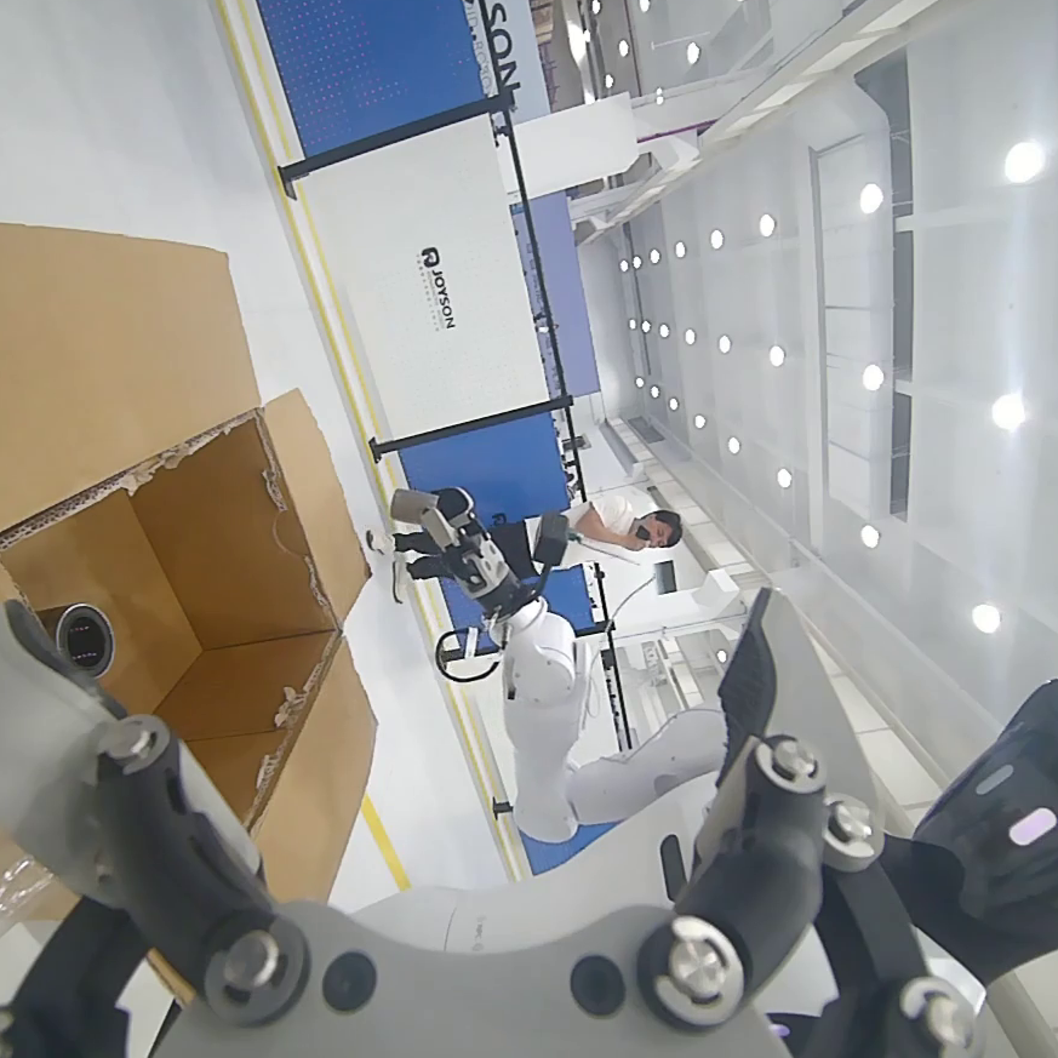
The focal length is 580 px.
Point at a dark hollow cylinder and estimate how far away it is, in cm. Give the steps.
Location: (85, 636)
Edges: (64, 606), (106, 670)
Apparent size = √((106 − 64)² + (670 − 606)²) = 77 px
Real size ≈ 5.0 cm
Distance = focal length × real size / apparent size = 580 × 5.0 / 77 = 37.7 cm
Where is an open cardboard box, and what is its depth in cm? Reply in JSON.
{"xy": [66, 336], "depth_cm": 26.7}
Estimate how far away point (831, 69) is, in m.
4.833
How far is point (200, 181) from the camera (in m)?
2.020
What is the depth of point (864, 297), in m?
5.529
